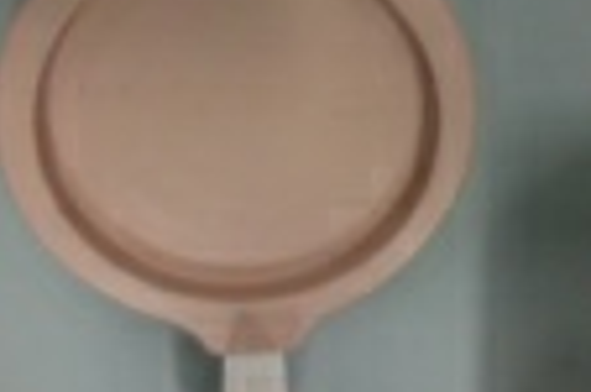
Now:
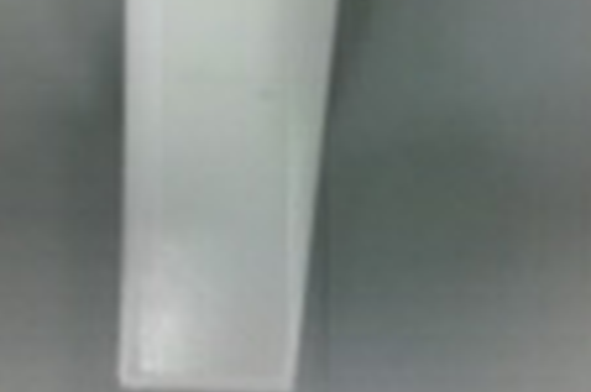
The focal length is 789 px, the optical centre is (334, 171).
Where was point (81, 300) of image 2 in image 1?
out of view
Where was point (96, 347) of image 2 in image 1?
out of view
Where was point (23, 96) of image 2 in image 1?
out of view
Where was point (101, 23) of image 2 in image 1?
[197, 390]
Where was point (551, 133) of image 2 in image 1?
out of view
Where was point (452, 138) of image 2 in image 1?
out of view
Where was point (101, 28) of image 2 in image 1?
[197, 391]
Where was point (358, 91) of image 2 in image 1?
out of view
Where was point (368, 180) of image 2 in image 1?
out of view
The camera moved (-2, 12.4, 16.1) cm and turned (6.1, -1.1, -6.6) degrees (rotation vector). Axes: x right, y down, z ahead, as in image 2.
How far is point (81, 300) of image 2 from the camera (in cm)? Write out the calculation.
Match in image 1: out of view, so can't triangulate
Estimated depth ≈ 12.9 cm
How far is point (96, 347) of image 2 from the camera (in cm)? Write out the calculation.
Match in image 1: out of view, so can't triangulate
Estimated depth ≈ 13.2 cm
